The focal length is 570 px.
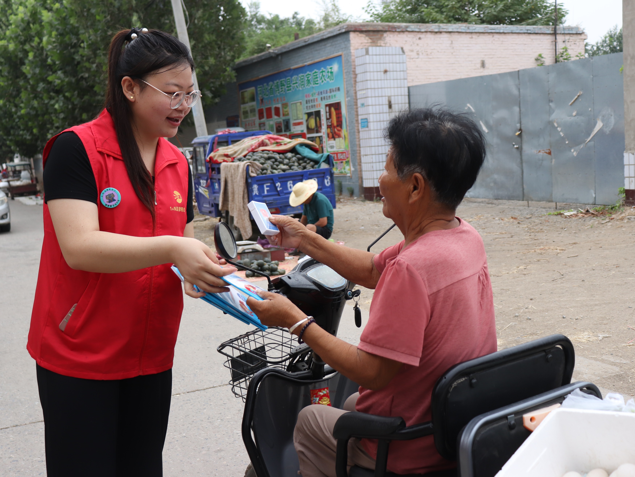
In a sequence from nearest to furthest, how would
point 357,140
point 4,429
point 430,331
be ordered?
point 430,331
point 4,429
point 357,140

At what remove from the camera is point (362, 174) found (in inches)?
615

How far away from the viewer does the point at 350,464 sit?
183cm

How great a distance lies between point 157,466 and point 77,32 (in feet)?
61.9

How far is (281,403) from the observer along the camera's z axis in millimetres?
2279

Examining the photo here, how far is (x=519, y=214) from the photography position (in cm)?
1109

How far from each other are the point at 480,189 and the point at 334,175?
3.88 m

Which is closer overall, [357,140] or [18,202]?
[357,140]

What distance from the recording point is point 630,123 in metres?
8.83

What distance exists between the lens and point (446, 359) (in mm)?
1614

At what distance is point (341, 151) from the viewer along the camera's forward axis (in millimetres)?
16078

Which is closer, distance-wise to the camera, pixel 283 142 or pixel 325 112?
pixel 283 142

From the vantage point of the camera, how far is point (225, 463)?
3.22 m

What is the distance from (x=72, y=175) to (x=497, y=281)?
5.69m

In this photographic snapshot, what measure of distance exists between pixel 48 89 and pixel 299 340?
822 inches

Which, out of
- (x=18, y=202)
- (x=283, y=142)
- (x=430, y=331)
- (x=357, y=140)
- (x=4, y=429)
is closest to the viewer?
(x=430, y=331)

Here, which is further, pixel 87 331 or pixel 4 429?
pixel 4 429

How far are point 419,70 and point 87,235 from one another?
1520 centimetres

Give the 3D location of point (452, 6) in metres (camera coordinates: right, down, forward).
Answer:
(5.57, -9.56, 23.62)

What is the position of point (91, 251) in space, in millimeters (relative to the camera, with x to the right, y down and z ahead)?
(-618, 34, 1565)

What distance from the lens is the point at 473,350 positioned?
1.65 meters

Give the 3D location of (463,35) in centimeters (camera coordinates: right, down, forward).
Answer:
(411, -572, 1614)

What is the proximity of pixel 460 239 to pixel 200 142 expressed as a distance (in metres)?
11.5
